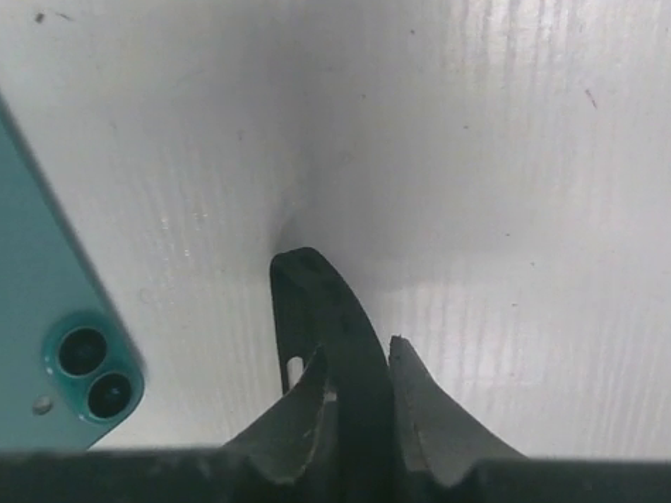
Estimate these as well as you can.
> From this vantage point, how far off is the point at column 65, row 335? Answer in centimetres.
Its depth is about 17.3 centimetres.
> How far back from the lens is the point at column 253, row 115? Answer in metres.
Close to 0.146 metres.
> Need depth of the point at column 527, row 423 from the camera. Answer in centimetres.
Close to 18.9 centimetres.
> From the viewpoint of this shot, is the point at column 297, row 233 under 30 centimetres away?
yes
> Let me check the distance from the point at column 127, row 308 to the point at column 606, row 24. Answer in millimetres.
Around 156 millimetres.
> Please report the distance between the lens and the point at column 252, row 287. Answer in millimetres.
About 171 millimetres from the camera.
